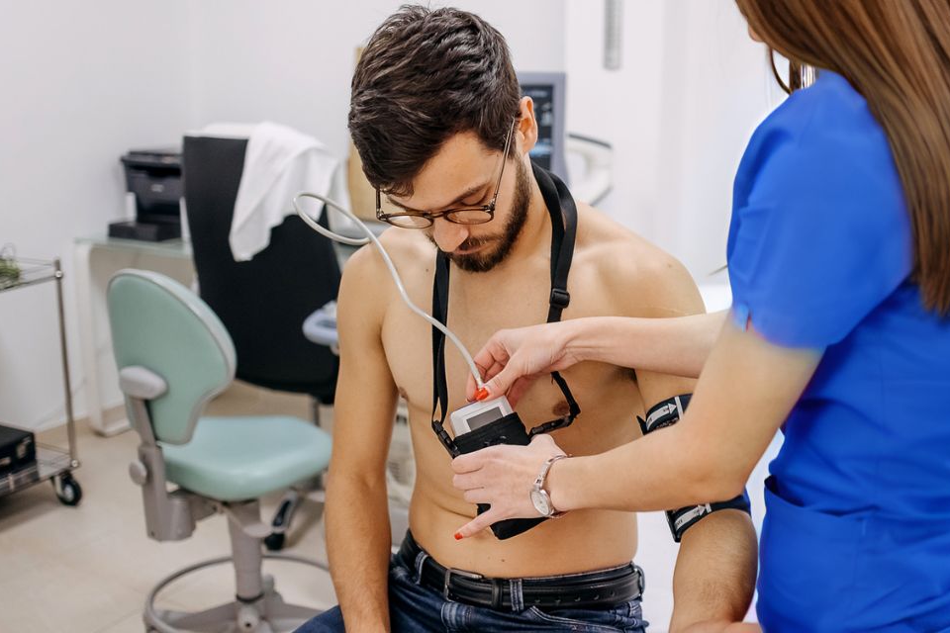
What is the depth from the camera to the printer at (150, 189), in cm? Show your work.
Edge pixels: (145, 149), (145, 241)
Actual size parallel to the image plane: about 32.8 cm
Apparent size = 241 - 149 = 92 px
Focal length: about 990 px
Depth = focal length * actual size / apparent size = 990 * 32.8 / 92 = 353.0 cm
